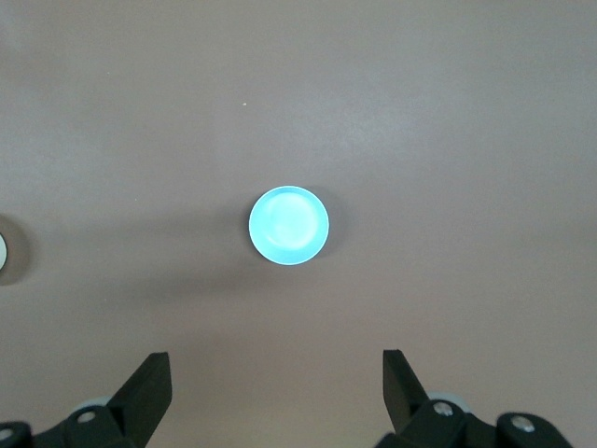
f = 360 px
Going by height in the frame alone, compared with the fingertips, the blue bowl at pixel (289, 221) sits higher.
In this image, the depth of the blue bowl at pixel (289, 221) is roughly 23.0 in.
